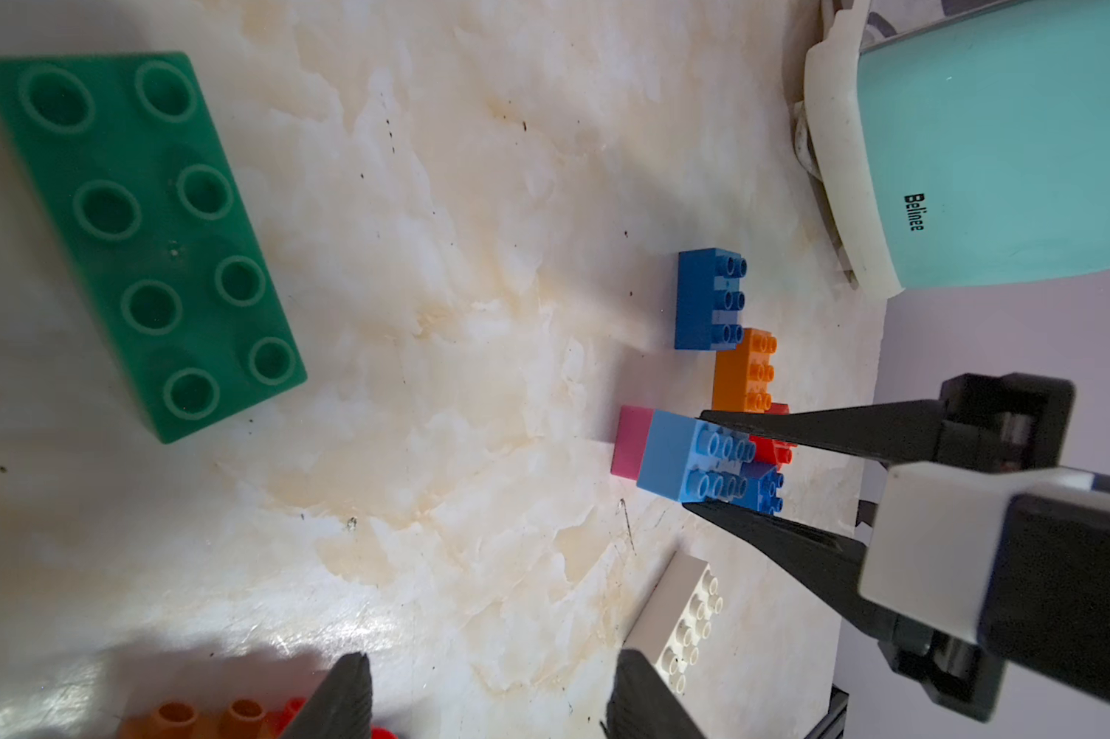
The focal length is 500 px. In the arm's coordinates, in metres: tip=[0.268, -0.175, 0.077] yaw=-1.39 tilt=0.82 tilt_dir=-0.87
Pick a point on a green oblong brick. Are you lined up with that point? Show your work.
Green oblong brick: pixel (140, 238)
Spot straight below the gripper: (335, 577)
Offset right in the picture ≈ -0.045 m
Offset up in the picture ≈ 0.078 m
Picture right, in the arm's axes = (cos(yaw), sin(yaw)) = (cos(-1.39), sin(-1.39)) = (0.180, -0.984)
Picture up, in the arm's axes = (-sin(yaw), cos(yaw)) = (0.984, 0.180)
Move = offset right * picture right + offset up * picture up = -0.045 * (0.180, -0.984) + 0.078 * (0.984, 0.180) = (0.069, 0.058) m
New position = tip + move = (0.268, -0.175) + (0.069, 0.058) = (0.337, -0.117) m
Distance to move = sqrt(0.069^2 + 0.058^2) = 0.090 m
Lined up (within 0.02 m)? 0.090 >= 0.02, so no
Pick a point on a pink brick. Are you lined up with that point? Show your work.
Pink brick: pixel (630, 442)
Spot straight below the gripper: (335, 577)
Offset right in the picture ≈ 0.138 m
Offset up in the picture ≈ 0.022 m
Picture right, in the arm's axes = (cos(yaw), sin(yaw)) = (cos(-1.39), sin(-1.39)) = (0.180, -0.984)
Picture up, in the arm's axes = (-sin(yaw), cos(yaw)) = (0.984, 0.180)
Move = offset right * picture right + offset up * picture up = 0.138 * (0.180, -0.984) + 0.022 * (0.984, 0.180) = (0.046, -0.132) m
New position = tip + move = (0.268, -0.175) + (0.046, -0.132) = (0.314, -0.307) m
Distance to move = sqrt(0.046^2 + (-0.132)^2) = 0.140 m
Lined up (within 0.02 m)? 0.140 >= 0.02, so no
